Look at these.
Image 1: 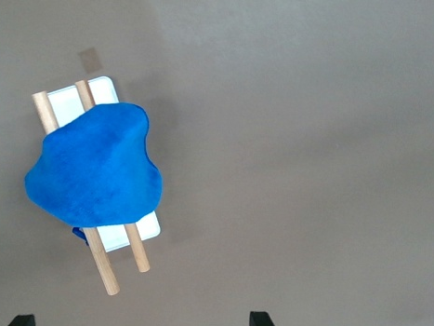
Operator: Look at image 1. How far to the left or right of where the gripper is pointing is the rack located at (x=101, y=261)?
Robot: left by 6.5 centimeters
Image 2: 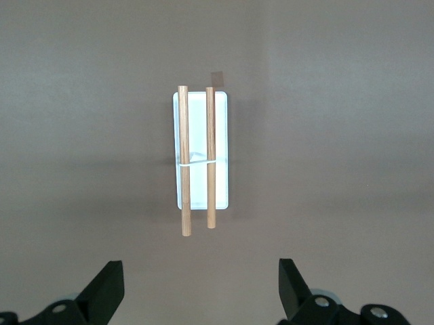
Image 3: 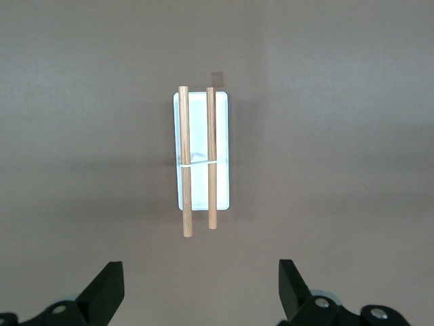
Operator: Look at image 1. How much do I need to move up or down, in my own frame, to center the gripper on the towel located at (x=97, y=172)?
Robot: up by 5.4 centimeters
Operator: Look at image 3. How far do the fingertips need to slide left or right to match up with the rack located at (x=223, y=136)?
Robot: right by 1.8 centimeters
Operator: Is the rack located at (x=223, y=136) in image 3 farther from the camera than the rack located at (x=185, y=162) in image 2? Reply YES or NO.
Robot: YES
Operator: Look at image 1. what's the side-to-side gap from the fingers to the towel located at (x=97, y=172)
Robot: left by 6.3 centimeters
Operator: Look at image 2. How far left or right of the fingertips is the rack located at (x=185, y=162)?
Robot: left by 4.0 centimeters
